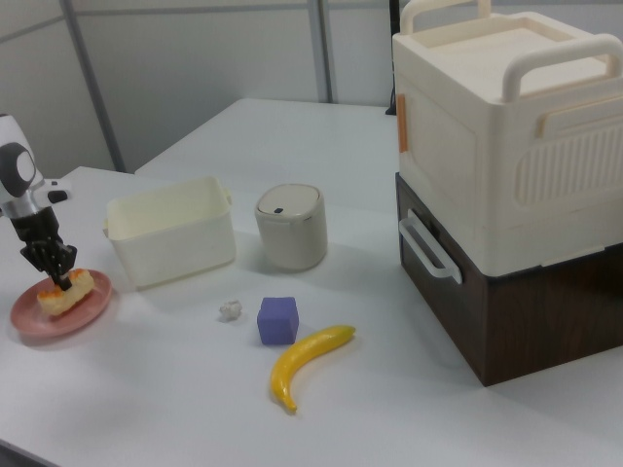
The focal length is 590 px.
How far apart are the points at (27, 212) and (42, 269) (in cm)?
15.2
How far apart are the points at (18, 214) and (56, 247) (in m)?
0.10
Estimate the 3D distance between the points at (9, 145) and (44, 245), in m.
0.22
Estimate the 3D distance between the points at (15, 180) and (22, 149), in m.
0.07
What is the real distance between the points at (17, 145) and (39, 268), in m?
0.28
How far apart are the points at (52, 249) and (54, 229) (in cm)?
4.1
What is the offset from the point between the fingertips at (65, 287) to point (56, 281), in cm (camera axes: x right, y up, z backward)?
-1.2, 1.3, 1.4
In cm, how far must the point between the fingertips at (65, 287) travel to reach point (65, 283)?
2.3
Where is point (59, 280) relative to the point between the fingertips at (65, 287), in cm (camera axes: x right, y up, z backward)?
-0.2, 1.6, 2.4
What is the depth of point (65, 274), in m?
1.17
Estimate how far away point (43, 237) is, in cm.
110.4
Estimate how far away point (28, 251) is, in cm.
116.8
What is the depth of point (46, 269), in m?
1.17
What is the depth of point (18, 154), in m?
0.98
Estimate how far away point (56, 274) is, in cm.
116.1
